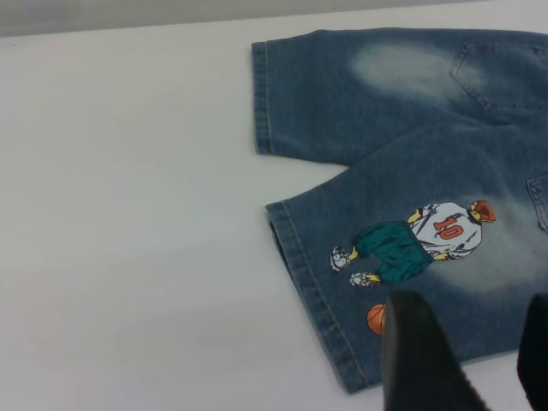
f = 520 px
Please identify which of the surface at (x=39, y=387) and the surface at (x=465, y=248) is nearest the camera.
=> surface at (x=39, y=387)
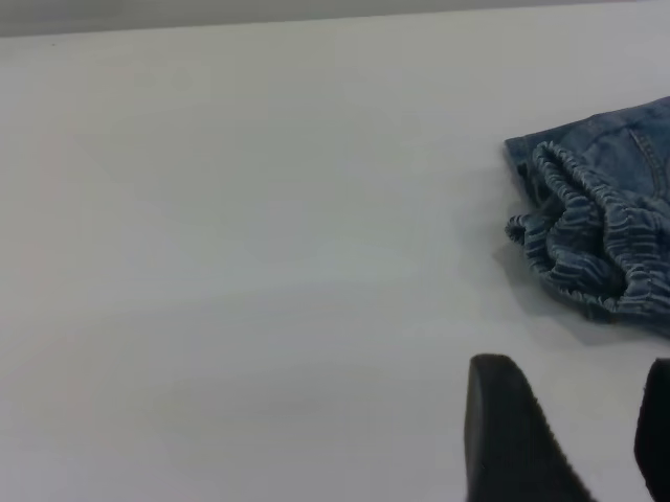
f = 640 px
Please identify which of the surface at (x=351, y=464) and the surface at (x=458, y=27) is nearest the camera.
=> surface at (x=351, y=464)
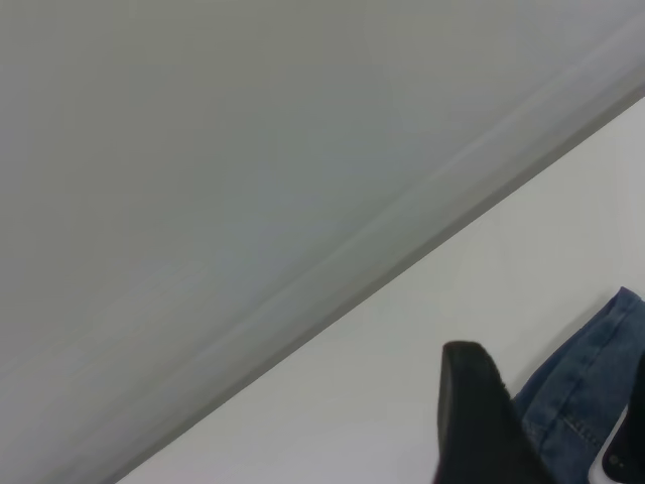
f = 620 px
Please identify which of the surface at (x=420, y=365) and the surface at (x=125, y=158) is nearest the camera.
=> surface at (x=125, y=158)
